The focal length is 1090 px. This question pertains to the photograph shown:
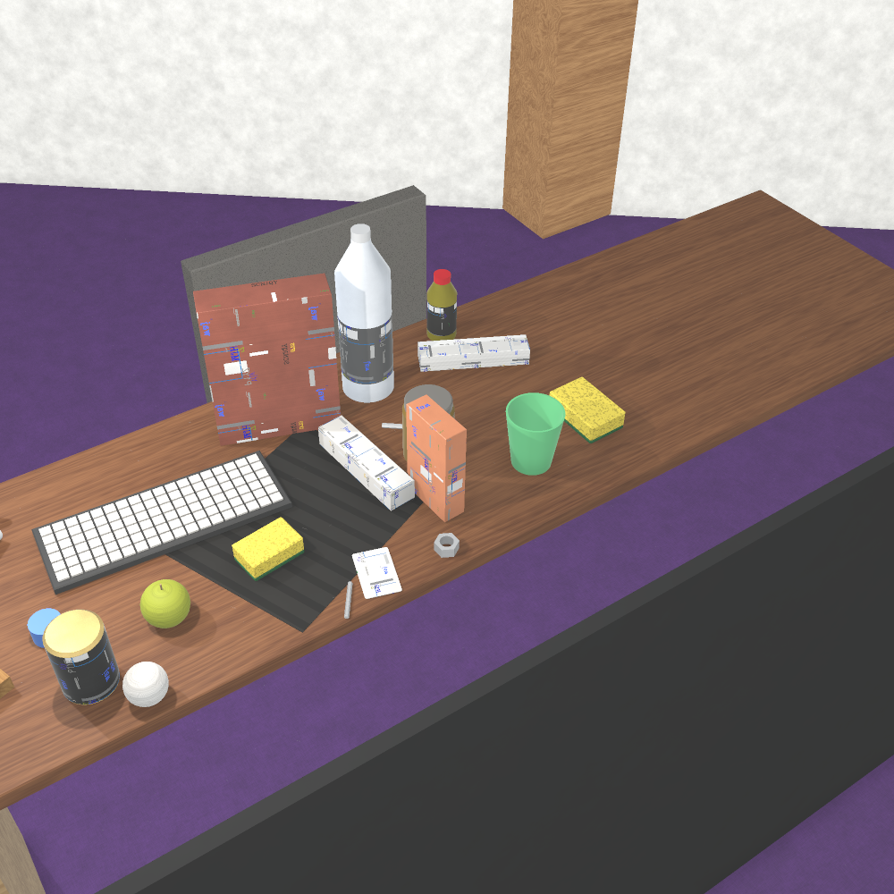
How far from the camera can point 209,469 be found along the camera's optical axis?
168.7 cm

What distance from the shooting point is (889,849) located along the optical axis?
225.1 cm

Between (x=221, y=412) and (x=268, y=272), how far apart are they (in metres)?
1.207

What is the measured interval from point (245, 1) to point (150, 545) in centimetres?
261.1

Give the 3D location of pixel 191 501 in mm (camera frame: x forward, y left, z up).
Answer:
(1638, 384, -81)

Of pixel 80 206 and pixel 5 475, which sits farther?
pixel 80 206

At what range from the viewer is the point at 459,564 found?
5.176 feet

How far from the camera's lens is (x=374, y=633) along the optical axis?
2637mm

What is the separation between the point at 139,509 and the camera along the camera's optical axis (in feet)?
5.330

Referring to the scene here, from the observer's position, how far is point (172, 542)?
5.189 feet

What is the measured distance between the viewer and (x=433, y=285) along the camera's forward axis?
189.5cm

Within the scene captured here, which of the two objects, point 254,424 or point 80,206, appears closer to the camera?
point 254,424

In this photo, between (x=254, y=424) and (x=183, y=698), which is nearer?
(x=183, y=698)

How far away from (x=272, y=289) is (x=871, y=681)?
4.125ft

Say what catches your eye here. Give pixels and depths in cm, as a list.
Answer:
- box (366, 462): 167.1 cm

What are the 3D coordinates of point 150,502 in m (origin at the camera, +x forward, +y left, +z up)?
(1.634, 0.445, -0.084)

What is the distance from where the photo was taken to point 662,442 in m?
1.771

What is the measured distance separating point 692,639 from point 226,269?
1783mm
